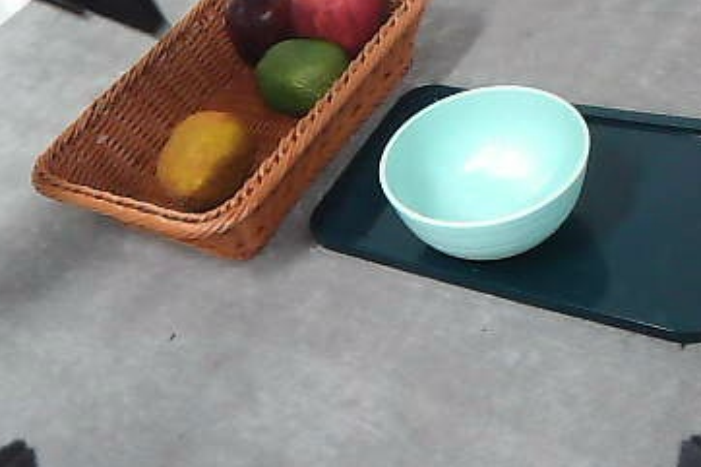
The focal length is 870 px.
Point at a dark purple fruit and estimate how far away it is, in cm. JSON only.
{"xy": [256, 12], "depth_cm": 66.5}
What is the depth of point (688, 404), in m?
0.424
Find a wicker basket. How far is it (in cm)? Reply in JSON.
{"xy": [97, 167], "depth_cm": 63.8}
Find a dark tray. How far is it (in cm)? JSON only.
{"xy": [657, 250], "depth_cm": 48.7}
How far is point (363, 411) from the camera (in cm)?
47.1
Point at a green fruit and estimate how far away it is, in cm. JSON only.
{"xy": [295, 74], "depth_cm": 61.2}
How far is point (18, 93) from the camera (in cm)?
81.6
